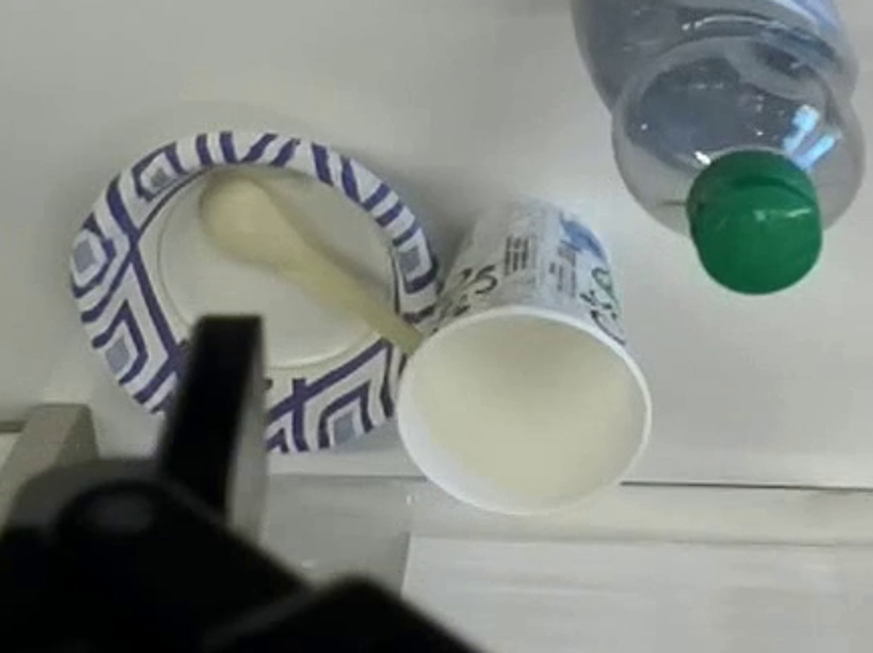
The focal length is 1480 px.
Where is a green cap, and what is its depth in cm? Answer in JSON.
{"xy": [755, 207], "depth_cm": 36.1}
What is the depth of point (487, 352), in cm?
50.9
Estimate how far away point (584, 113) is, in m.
0.571
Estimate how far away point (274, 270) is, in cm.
59.5
